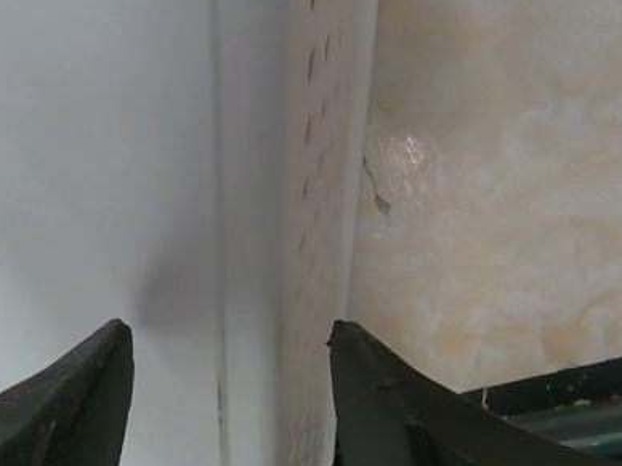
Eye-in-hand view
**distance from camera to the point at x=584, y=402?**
Its depth is about 23.9 cm.

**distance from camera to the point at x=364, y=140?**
Its depth is about 20.4 cm.

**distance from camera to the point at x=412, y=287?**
Its depth is about 22.8 cm.

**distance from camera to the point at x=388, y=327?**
Its depth is about 23.8 cm.

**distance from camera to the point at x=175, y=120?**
Its depth is about 12.1 cm.

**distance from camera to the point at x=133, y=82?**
Its depth is about 11.8 cm.

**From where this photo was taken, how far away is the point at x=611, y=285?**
It's roughly 21.2 cm from the lens.

